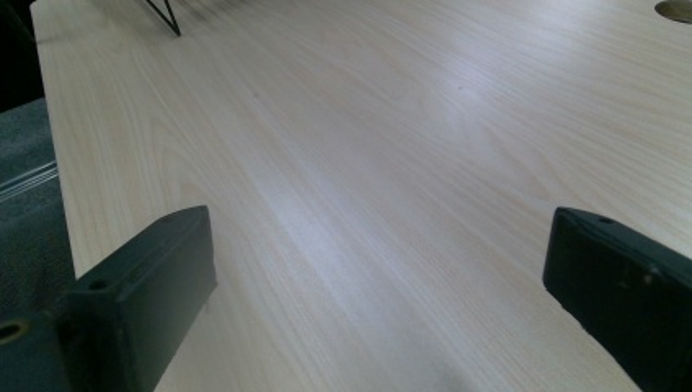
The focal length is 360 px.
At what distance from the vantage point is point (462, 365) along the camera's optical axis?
0.488 ft

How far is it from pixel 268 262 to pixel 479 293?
4.18 inches

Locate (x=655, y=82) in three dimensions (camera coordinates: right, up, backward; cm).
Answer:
(22.6, 8.3, -25.7)

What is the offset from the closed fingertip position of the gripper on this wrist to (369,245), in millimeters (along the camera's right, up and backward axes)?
(4, -20, -76)

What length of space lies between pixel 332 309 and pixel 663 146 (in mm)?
226

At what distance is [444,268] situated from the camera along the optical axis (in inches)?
6.98

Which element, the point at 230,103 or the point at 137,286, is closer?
the point at 137,286

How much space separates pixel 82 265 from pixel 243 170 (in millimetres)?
103

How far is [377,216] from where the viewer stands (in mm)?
201

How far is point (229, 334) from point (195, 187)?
0.101 metres

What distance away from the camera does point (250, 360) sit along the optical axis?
15.6 centimetres

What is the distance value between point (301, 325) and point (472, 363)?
0.251ft

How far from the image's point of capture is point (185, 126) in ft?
0.869

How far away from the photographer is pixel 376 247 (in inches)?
7.40

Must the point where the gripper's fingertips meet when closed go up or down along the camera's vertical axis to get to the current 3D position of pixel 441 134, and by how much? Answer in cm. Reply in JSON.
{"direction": "up", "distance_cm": 4.7}

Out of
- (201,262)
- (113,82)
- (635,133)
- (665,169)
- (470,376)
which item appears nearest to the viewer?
(201,262)

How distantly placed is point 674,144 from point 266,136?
0.262 meters

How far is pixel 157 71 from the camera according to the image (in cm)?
31.9

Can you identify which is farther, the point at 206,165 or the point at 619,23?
the point at 619,23

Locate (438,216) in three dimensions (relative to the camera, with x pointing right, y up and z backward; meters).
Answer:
(0.052, -0.012, -0.198)

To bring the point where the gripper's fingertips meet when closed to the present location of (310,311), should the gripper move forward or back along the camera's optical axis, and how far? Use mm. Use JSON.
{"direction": "forward", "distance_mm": 56}

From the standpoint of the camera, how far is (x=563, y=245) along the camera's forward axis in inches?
3.14

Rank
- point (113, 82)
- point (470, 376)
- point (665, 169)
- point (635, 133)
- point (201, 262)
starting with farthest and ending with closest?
1. point (113, 82)
2. point (635, 133)
3. point (665, 169)
4. point (470, 376)
5. point (201, 262)

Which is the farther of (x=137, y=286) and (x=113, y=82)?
(x=113, y=82)

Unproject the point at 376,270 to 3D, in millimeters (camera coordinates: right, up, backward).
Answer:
(16, -38, -179)

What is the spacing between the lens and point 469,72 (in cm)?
28.3

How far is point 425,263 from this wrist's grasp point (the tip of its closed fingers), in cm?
8.0
